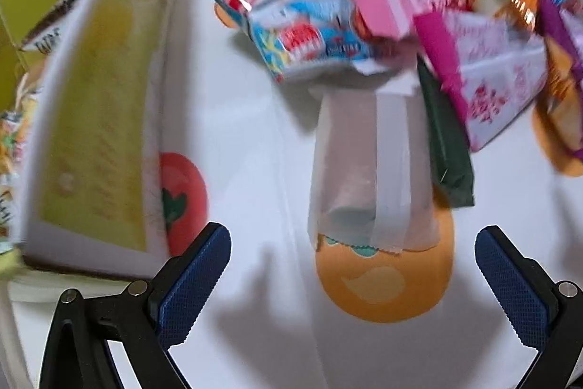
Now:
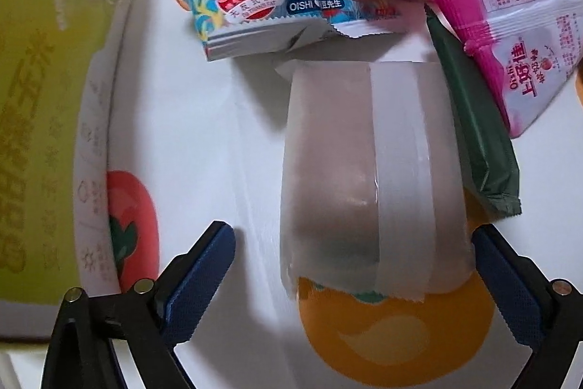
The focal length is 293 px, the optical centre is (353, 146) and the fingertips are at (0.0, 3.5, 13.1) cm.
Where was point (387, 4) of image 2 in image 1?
[390, 46]
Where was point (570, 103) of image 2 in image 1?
[523, 130]
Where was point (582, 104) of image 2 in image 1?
[534, 132]
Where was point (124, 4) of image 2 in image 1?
[168, 8]
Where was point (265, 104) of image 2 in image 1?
[296, 113]
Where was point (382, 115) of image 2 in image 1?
[384, 132]
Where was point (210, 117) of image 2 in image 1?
[253, 118]
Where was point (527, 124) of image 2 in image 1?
[484, 143]
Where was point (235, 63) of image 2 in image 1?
[274, 80]
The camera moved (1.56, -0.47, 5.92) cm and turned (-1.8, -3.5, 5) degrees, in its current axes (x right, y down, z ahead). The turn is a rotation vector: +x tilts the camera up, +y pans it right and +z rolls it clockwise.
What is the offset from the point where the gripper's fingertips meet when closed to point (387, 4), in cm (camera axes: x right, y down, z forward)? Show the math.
Match in image 1: (390, 46)
Lens distortion: too large to triangulate
Estimated depth ≈ 15.3 cm
Right of the camera ≈ 2.0 cm
Down from the camera ≈ -8.1 cm
Offset = (right, down, depth) - fingertips = (2.0, -8.1, 15.3) - (0.0, 3.5, 13.1) = (2.0, -11.6, 2.2) cm
Between the fingers? no
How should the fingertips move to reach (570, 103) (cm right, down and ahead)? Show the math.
Match in image 1: (523, 130)
Lens distortion: too large to triangulate
Estimated depth ≈ 15.2 cm
Right of the camera ≈ 14.2 cm
Down from the camera ≈ -2.8 cm
Offset = (right, down, depth) - fingertips = (14.2, -2.8, 15.2) - (0.0, 3.5, 13.1) = (14.2, -6.3, 2.1) cm
Between the fingers? no
